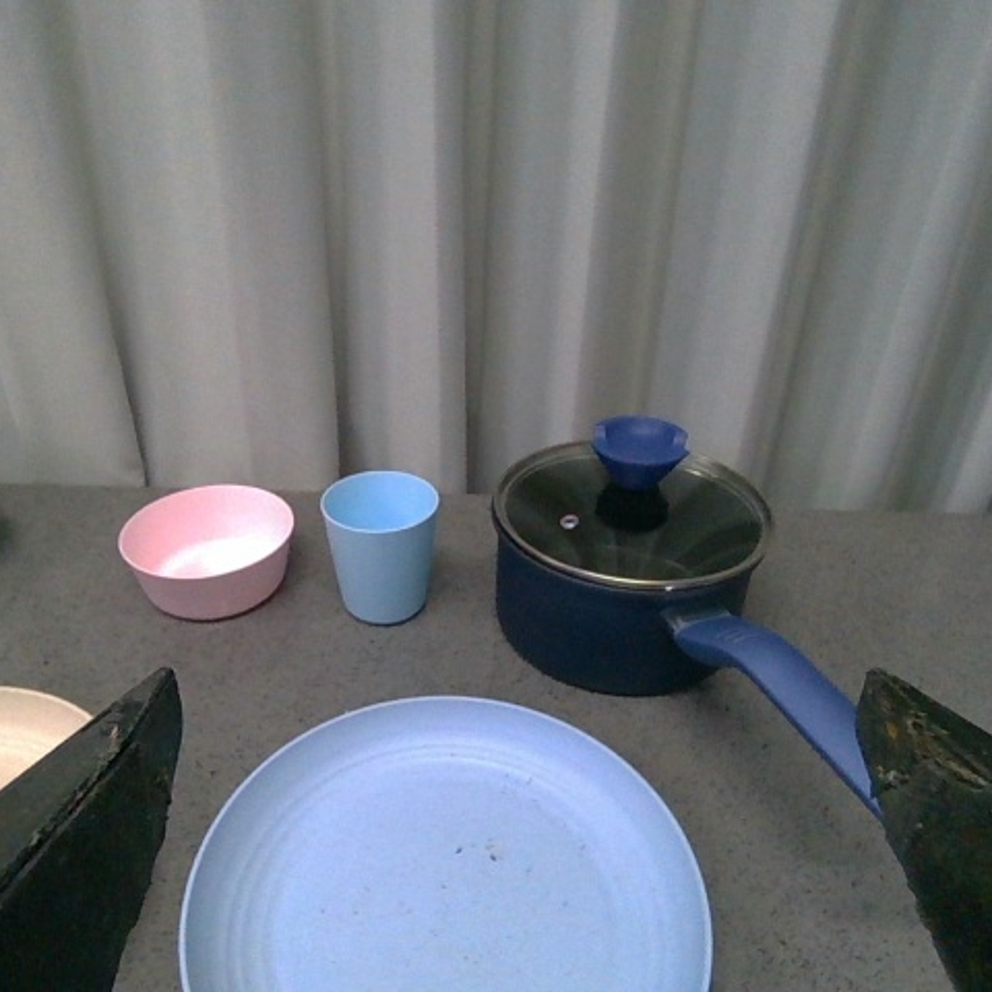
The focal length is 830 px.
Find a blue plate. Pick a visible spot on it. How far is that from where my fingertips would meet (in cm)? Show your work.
Where the fingertips would meet: pixel (499, 690), depth ≈ 10.0 cm
Blue plate: pixel (445, 858), depth ≈ 39.8 cm
Forward = object depth - fingertip depth = 39.8 - 10.0 = 29.8 cm
Right of the fingertips ≈ -0.3 cm
Down from the fingertips ≈ 14.9 cm
Distance = sqrt(forward^2 + right^2 + down^2) = sqrt(29.8^2 + (-0.3)^2 + 14.9^2) = 33.3 cm
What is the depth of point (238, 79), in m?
0.541
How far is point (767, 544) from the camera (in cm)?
47.7
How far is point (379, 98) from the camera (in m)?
0.572
